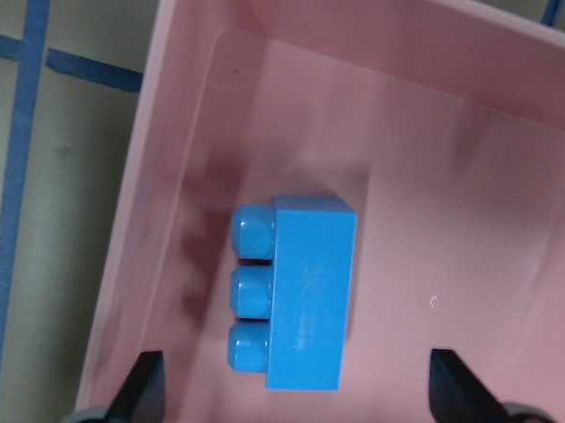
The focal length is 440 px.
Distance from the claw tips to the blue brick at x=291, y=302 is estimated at 2 inches.
